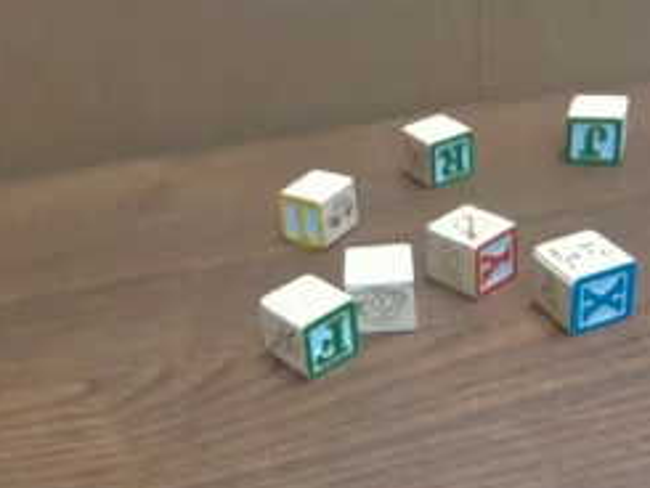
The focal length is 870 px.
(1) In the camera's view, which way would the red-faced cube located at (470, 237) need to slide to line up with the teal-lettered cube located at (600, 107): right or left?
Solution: right
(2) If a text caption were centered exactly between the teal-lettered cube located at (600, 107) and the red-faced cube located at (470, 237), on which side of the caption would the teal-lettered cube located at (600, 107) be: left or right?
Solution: right
